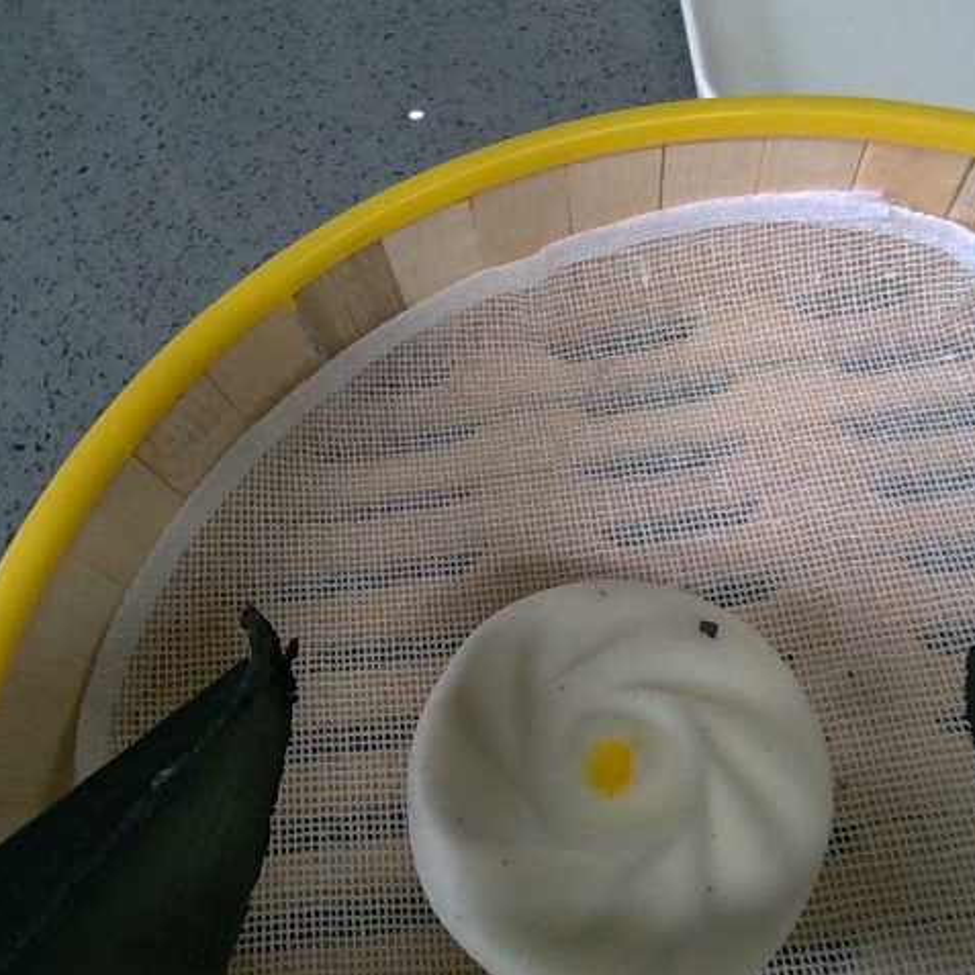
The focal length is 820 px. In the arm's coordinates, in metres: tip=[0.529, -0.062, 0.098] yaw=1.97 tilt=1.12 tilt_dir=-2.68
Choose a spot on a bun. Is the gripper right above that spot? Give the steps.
Bun: pixel (620, 785)
Spot straight below the gripper: (618, 677)
Gap right in the picture ≈ 0.000 m
Gap up in the picture ≈ -0.013 m
Picture right, in the arm's axes = (cos(yaw), sin(yaw)) = (cos(1.97), sin(1.97)) = (-0.389, 0.921)
Picture up, in the arm's axes = (-sin(yaw), cos(yaw)) = (-0.921, -0.389)
Move = gap right × picture right + gap up × picture up = 0.000 × (-0.389, 0.921) + (-0.013) × (-0.921, -0.389) = (0.012, 0.005) m
Target = tip + move = (0.529, -0.062) + (0.012, 0.005) = (0.541, -0.057) m
Length of the move = √(0.012² + 0.005²) = 0.013 m
Lined up (within 0.02 m)? 0.013 < 0.02, so yes
